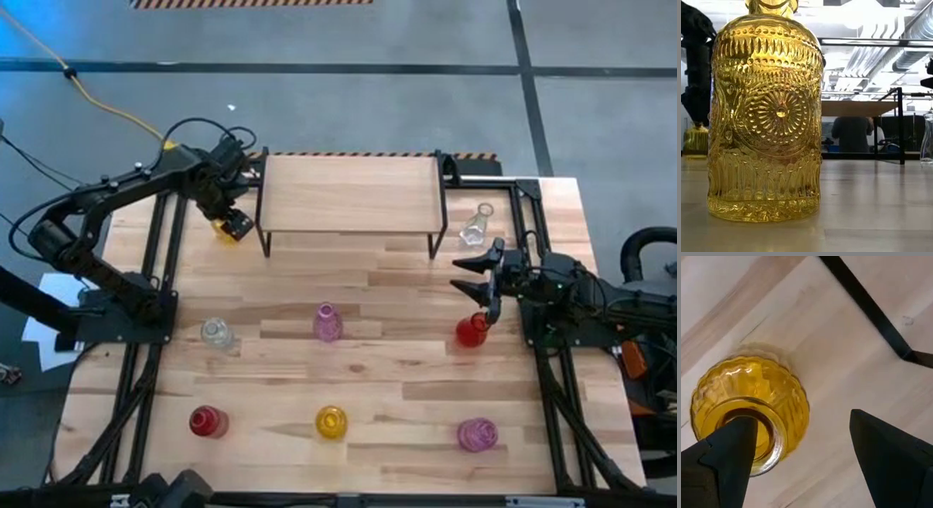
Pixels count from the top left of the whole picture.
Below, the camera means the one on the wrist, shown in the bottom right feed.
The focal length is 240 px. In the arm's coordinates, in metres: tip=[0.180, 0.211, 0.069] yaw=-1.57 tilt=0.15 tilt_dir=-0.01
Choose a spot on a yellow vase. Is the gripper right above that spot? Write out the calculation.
Yellow vase: at (749, 409)
Spot straight below the gripper: (798, 382)
Error right in the image ≈ -0.027 m
Error up in the image ≈ 0.005 m, ignoring height (the point only appears below the landing spot because of the viewpoint)
Image right, in the arm's axes = (cos(yaw), sin(yaw)) = (cos(-1.57), sin(-1.57)) = (0.001, -1.000)
Image up, in the arm's axes = (-sin(yaw), cos(yaw)) = (1.000, 0.001)
Move = error right × image right + error up × image up = -0.027 × (0.001, -1.000) + 0.005 × (1.000, 0.001) = (0.005, 0.027) m
Goal = tip + move = (0.180, 0.211) + (0.005, 0.027) = (0.185, 0.238) m
Length of the move = √(0.005² + 0.027²) = 0.027 m
Lined up (within 0.02 m)? 0.027 ≥ 0.02, so no
